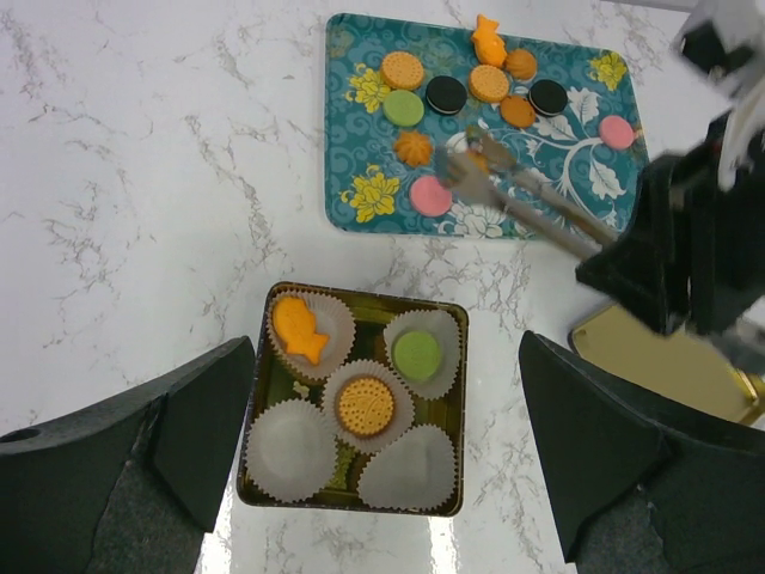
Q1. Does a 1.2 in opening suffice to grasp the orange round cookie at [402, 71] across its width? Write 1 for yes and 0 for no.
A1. 0

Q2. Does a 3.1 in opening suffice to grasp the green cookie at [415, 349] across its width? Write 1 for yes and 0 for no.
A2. 1

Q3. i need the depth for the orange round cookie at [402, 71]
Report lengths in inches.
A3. Roughly 20.1 in

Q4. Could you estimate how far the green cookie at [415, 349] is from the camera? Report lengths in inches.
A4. Roughly 16.7 in

